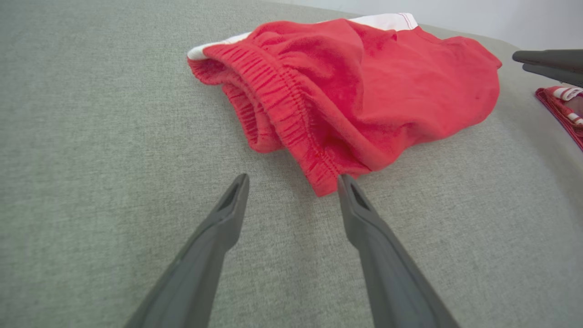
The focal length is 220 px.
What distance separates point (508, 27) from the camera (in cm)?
60.4

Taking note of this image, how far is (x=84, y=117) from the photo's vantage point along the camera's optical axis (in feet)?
0.412

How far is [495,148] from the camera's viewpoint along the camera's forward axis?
0.199 m

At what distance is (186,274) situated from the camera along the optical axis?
61 millimetres

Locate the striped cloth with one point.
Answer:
(563, 106)

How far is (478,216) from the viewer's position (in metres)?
0.157

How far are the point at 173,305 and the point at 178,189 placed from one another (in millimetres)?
73

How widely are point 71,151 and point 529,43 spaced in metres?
1.108

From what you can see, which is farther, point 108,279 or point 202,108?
point 202,108

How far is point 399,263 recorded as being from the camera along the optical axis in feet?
0.197

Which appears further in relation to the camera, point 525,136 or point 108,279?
point 525,136

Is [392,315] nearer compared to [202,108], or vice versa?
[392,315]

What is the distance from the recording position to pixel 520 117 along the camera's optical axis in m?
0.245

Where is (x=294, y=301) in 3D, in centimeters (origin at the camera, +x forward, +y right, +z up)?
(10.6, 0.2, -7.0)

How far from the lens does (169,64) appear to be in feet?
0.527

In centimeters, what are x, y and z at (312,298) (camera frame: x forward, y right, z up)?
(10.8, 1.1, -7.0)

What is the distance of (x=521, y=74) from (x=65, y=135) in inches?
21.92

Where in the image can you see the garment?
(355,91)

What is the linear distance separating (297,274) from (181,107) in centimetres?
12.1
